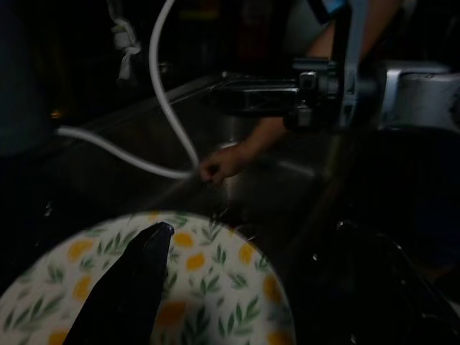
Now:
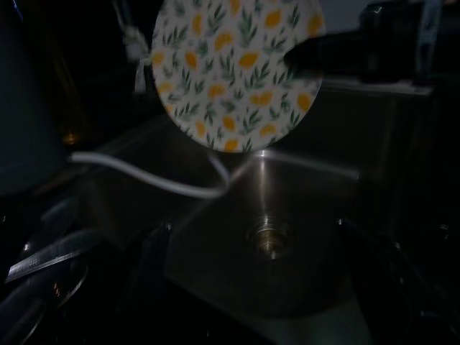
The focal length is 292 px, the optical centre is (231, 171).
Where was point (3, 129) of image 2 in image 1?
[1, 98]
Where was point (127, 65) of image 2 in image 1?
[114, 51]
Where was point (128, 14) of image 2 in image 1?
[119, 5]
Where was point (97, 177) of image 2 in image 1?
[80, 151]
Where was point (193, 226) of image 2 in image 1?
[163, 205]
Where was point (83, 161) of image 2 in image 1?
[67, 135]
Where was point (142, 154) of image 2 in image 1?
[122, 134]
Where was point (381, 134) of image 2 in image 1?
[335, 138]
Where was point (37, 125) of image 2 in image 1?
[31, 98]
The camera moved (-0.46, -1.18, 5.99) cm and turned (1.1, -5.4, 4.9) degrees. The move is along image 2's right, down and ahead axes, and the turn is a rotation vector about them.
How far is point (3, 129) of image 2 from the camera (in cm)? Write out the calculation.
Match in image 1: (1, 98)
Lens distortion: small
Corrected for the turn = (1, 98) rotated by (-1.1, 5.4, -4.9) degrees = (39, 126)
Shift in x = 39 - 3 = 36 px
Pixels from centre = 39 - 231 = -192 px
Depth = (focal length * move right - pixels from centre * move ahead) / shift = (292 * (-0.46) - (-192) * 5.99) / 36 = (-134.32 - (-1150.08)) / 36 = 1015.76 / 36 = 28.2 cm
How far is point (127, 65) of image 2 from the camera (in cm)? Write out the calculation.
Match in image 1: (114, 51)
Lens distortion: small
Corrected for the turn = (114, 51) rotated by (-1.1, 5.4, -4.9) degrees = (136, 70)
Shift in x = 136 - 127 = 9 px, too small to triangulate
Depth ~ 48.0 cm
